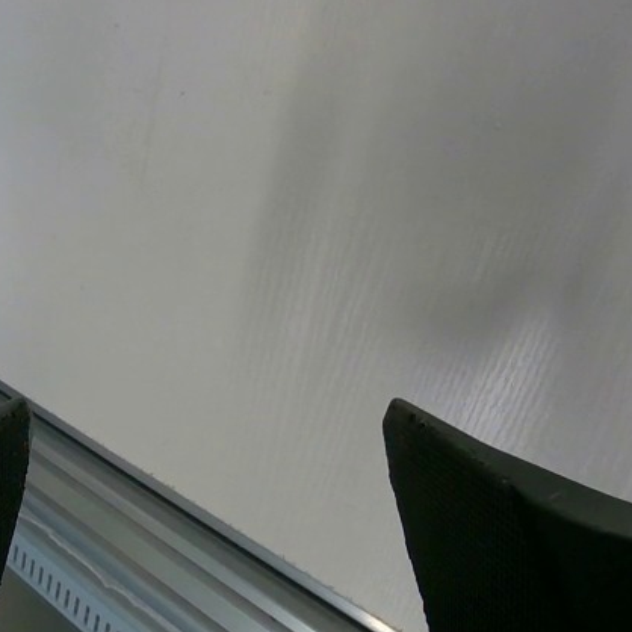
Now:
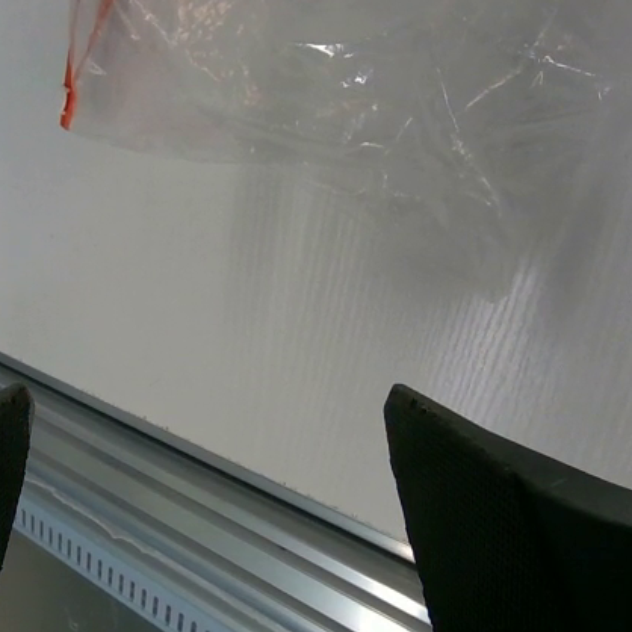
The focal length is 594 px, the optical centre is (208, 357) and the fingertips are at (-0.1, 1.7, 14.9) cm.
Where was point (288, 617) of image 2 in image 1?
out of view
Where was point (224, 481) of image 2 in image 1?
[220, 543]
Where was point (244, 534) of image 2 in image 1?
[235, 600]
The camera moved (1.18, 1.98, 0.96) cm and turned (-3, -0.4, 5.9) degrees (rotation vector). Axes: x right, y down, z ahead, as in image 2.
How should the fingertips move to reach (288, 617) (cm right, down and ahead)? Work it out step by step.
Same point in image 1: out of view, so can't triangulate
Depth by eye: about 35.8 cm
Right of the camera: about 4.9 cm
Down from the camera: about 15.8 cm
Offset = (right, down, depth) - fingertips = (4.9, 15.8, 35.8) - (-0.1, 1.7, 14.9) = (5.0, 14.1, 20.9) cm
Between the fingers? no
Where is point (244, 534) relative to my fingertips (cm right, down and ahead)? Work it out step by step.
Same point in image 1: (235, 600)
Lens distortion: small, but the shift is too small to rely on once the turn is undone
Depth by eye: about 36.5 cm
Right of the camera = (x - centre x) * depth / focal length = (244 - 208) * 36.5 / 594 = 2.2 cm
Down from the camera = (y - centre y) * depth / focal length = (534 - 357) * 36.5 / 594 = 10.9 cm
Offset = (right, down, depth) - fingertips = (2.2, 10.9, 36.5) - (-0.1, 1.7, 14.9) = (2.3, 9.2, 21.6) cm
Between the fingers? no
